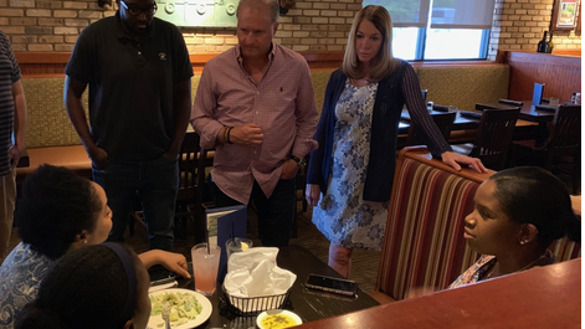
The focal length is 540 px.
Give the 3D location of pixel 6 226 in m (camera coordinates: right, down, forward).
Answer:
(-1.36, 0.30, 2.44)

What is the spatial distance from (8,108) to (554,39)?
7.19 m

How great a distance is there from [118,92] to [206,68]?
0.43 meters

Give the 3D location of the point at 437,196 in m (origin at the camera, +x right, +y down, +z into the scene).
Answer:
(0.54, 0.12, 2.12)

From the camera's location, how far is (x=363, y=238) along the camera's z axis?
2.49 m

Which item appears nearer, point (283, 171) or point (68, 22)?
point (283, 171)

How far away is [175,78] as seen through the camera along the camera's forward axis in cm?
260

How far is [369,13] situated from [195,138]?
4.52ft

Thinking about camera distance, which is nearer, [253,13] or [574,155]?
[253,13]

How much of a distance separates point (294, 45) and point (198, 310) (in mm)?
4283

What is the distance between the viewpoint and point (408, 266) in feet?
7.47

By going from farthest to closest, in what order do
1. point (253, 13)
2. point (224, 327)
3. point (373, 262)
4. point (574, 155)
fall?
point (574, 155)
point (373, 262)
point (253, 13)
point (224, 327)

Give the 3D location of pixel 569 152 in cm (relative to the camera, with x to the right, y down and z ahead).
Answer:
(240, -11, 509)

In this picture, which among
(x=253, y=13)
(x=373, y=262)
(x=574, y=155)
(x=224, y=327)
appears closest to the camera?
(x=224, y=327)

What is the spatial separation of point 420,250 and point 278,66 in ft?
3.20

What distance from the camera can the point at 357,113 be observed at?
7.78 ft

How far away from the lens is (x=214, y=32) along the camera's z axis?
498 cm

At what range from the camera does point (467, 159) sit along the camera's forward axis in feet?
6.99

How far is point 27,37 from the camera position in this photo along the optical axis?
4.10 m

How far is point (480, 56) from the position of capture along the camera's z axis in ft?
23.7

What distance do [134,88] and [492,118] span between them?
9.32 feet

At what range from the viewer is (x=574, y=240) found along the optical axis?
155 centimetres

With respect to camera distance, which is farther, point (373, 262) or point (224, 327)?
point (373, 262)
